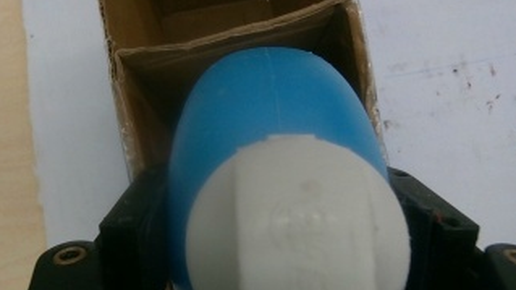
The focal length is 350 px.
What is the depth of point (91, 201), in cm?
30.4
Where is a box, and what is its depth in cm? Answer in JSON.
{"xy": [185, 15], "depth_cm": 30.0}
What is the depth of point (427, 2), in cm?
30.4
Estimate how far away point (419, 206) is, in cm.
7.9
